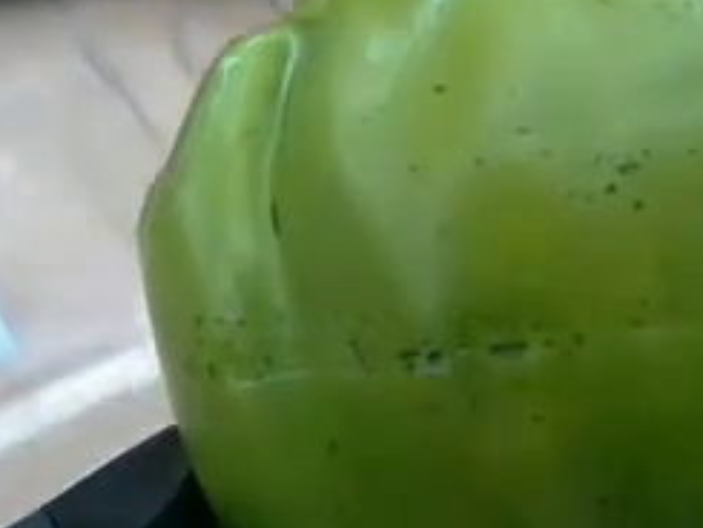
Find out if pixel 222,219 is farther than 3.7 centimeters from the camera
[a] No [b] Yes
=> [b] Yes
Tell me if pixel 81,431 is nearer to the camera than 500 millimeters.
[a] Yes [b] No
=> [a] Yes
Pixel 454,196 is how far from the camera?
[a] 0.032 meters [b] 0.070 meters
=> [b] 0.070 meters
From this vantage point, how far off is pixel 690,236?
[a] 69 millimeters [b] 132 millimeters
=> [a] 69 millimeters
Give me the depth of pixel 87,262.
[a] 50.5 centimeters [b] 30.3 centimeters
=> [b] 30.3 centimeters
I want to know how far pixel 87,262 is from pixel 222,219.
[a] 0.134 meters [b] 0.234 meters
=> [b] 0.234 meters
